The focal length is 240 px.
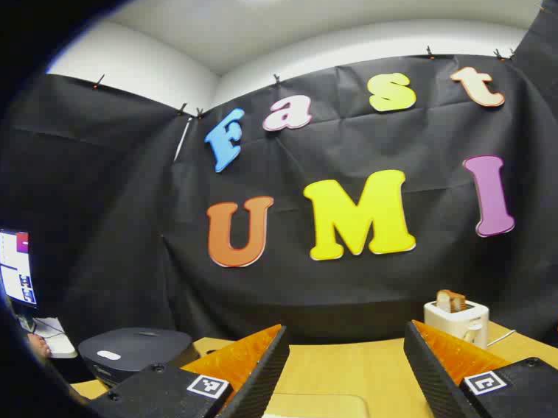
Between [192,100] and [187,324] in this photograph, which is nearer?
[187,324]

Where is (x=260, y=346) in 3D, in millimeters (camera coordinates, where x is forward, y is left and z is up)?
(116, 17, -90)

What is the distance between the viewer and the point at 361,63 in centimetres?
79.9

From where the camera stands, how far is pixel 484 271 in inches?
17.76

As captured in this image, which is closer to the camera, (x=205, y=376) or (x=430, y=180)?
(x=205, y=376)

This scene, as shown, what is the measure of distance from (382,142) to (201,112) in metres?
1.06

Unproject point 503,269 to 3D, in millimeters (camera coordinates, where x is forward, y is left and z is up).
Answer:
(420, -634, -195)

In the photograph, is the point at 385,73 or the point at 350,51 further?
the point at 350,51

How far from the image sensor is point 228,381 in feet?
0.25

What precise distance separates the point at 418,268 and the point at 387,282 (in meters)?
0.10

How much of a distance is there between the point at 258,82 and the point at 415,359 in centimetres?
175.3

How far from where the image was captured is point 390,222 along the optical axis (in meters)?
0.60

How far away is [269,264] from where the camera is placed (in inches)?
29.91

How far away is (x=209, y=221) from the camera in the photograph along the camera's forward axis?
0.94m

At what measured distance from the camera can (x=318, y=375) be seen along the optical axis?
43.2cm

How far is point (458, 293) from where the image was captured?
483mm

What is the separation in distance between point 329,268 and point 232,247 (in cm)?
37.1
